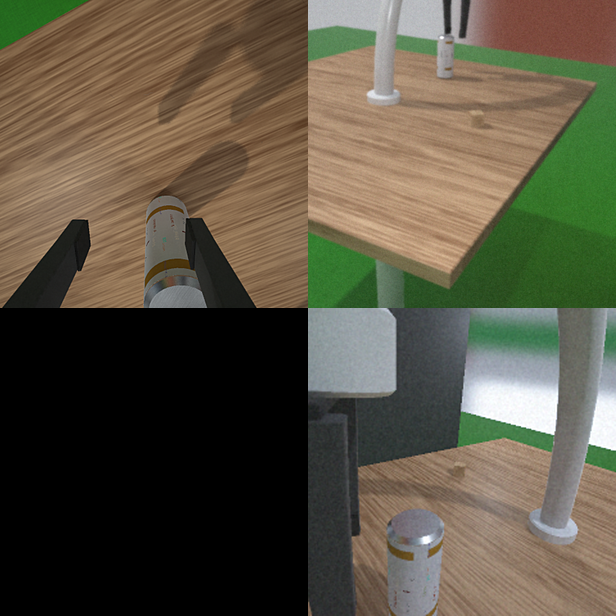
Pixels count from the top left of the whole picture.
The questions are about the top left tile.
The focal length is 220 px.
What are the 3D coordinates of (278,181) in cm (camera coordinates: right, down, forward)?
(15.8, 3.6, 27.7)

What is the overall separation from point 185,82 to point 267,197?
7.16 inches

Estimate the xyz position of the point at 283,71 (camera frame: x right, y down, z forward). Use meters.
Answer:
(0.143, -0.092, 0.241)

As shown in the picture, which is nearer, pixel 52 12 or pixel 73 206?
pixel 73 206

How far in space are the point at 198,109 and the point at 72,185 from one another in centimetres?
18.2

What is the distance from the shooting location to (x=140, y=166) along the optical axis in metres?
0.27

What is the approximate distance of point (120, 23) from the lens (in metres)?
0.23

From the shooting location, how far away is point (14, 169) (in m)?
0.27

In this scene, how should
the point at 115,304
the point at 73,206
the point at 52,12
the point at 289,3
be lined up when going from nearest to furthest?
the point at 289,3 < the point at 73,206 < the point at 115,304 < the point at 52,12

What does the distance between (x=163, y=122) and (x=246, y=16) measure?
0.453ft

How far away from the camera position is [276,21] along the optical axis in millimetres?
228

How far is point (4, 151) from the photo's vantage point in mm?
260

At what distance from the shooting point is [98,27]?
0.740 ft

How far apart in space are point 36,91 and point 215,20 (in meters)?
0.21

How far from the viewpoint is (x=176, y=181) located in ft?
0.90

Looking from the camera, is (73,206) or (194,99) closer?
(194,99)

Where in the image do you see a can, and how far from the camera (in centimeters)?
[169, 258], 17.1 centimeters

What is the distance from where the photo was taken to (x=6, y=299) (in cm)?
32.2
